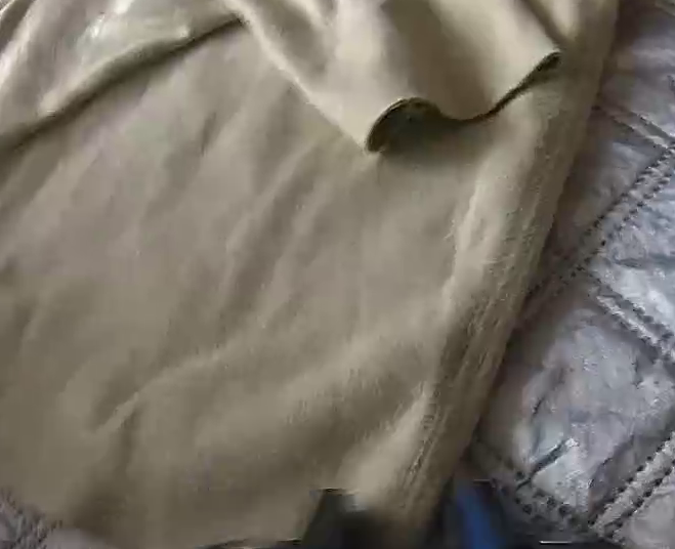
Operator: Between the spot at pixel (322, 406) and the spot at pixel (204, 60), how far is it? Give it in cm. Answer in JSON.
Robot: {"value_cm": 13.1}
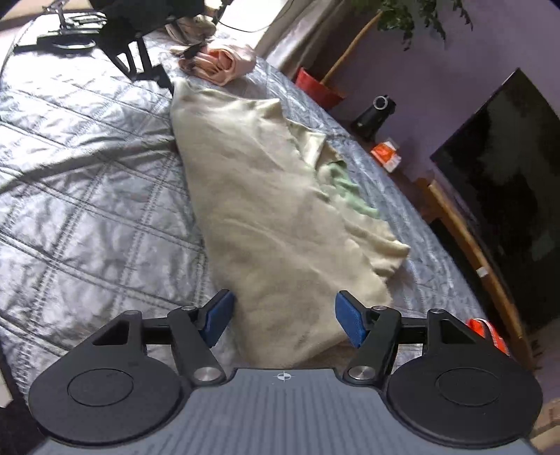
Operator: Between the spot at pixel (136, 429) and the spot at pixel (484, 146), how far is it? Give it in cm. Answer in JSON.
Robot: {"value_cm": 120.1}
